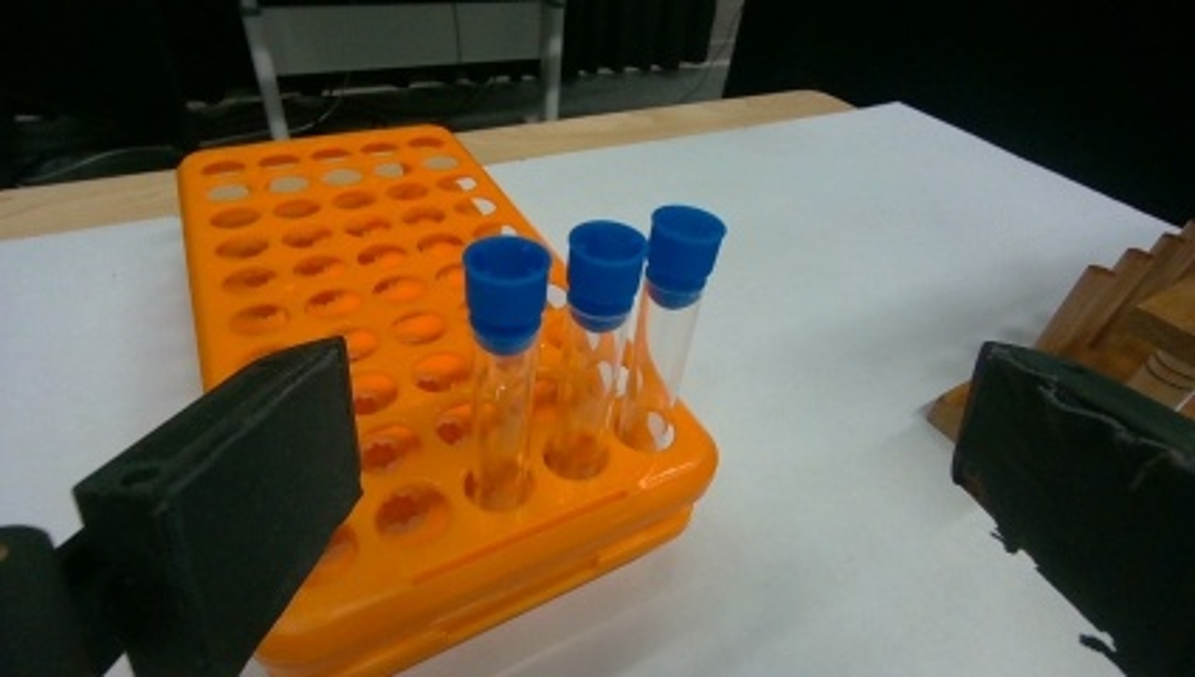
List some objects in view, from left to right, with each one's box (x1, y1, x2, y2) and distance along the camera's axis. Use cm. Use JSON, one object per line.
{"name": "orange test tube rack", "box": [178, 127, 716, 677], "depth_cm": 23.6}
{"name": "test tube with blue cap", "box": [462, 237, 550, 511], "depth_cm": 11.9}
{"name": "test tube with blue cap", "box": [544, 220, 648, 480], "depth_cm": 11.9}
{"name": "test tube with blue cap", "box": [617, 206, 727, 451], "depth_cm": 12.9}

